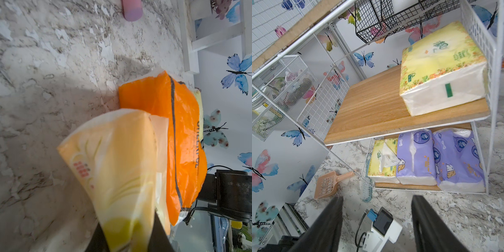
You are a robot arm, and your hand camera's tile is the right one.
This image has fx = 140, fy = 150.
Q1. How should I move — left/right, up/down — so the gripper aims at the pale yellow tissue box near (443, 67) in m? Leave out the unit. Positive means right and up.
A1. 0.079, 0.071

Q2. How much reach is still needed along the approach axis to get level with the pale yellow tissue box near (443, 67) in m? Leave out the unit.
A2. 0.110

